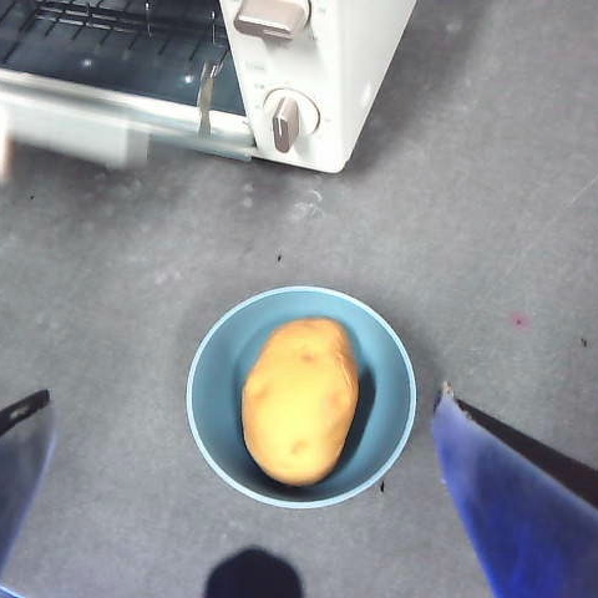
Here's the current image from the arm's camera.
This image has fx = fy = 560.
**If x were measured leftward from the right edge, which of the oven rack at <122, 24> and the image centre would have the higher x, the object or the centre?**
the object

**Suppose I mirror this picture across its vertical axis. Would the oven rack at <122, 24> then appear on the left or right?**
right

